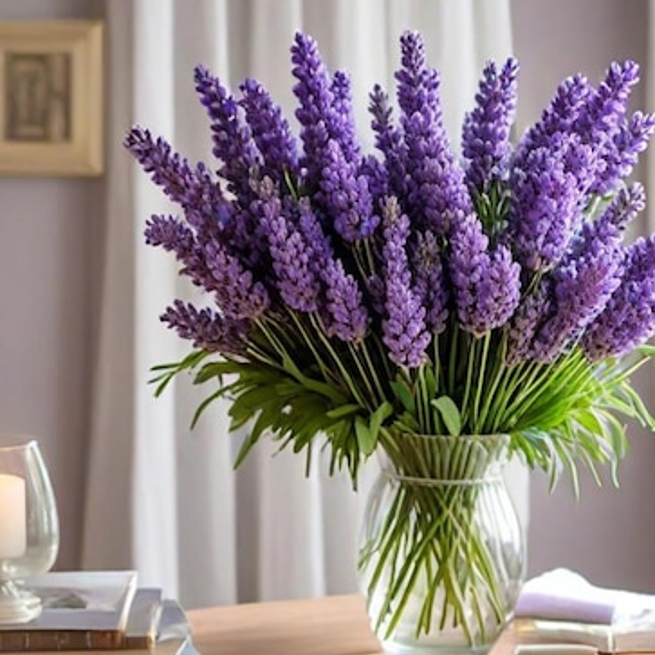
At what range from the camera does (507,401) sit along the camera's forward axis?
6.47 feet

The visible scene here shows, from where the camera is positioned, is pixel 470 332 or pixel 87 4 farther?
pixel 87 4

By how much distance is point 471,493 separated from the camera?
1982 millimetres

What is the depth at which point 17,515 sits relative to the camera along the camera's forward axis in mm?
1810

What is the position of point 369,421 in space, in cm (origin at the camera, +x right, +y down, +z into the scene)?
(5, 11, 193)

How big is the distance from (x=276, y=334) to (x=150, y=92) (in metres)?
1.21

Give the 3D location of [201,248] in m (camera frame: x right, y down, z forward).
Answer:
(-0.14, -0.09, 1.88)

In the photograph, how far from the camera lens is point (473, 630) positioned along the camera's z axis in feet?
6.59

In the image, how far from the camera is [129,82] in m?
3.08

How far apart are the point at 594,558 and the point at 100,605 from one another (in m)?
1.69

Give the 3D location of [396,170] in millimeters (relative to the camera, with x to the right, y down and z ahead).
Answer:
(77, -176, 1927)

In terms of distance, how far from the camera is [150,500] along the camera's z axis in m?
3.03

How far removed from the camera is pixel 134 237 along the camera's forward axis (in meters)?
3.05

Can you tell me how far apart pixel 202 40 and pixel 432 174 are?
1321 mm

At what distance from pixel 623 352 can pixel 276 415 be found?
406 millimetres

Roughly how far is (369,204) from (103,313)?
130 centimetres

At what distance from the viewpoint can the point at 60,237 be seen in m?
3.13

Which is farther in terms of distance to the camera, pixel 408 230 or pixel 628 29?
pixel 628 29

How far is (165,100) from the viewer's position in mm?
3056

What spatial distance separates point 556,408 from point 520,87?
56.2 inches

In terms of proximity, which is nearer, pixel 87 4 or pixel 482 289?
pixel 482 289
